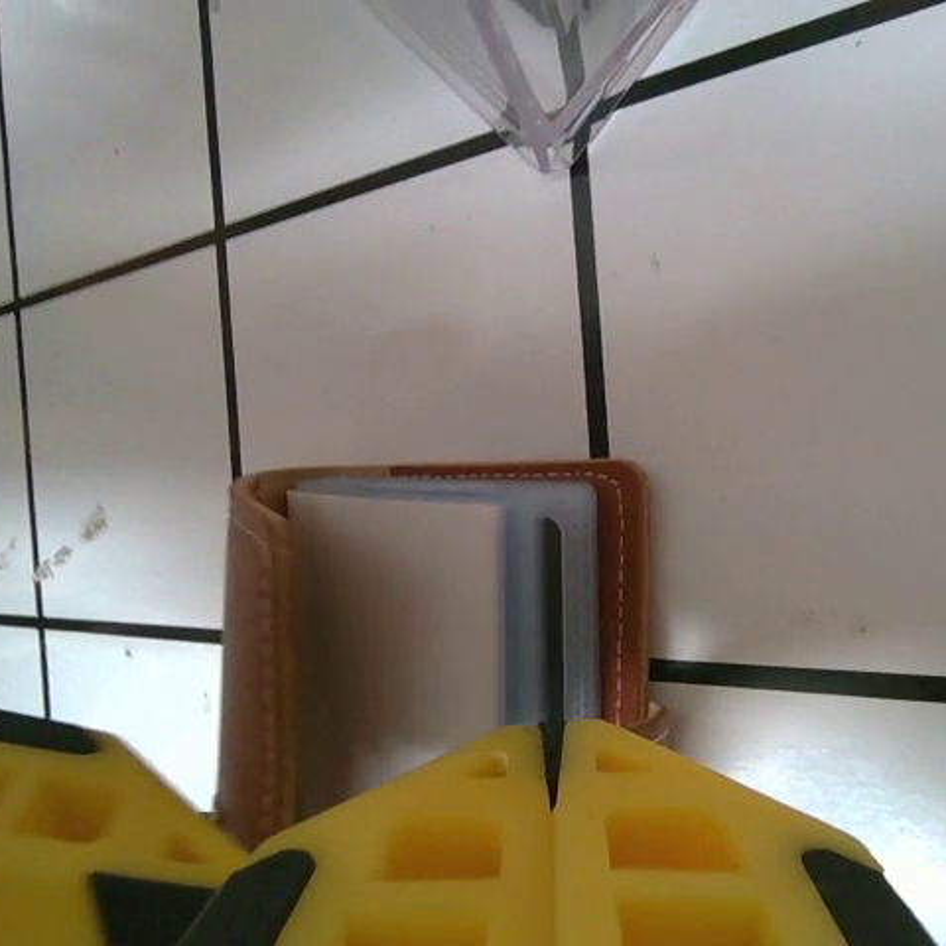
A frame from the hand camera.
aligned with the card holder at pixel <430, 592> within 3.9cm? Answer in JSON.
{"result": true}
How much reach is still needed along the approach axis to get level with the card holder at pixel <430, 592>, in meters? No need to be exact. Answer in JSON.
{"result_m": 0.04}
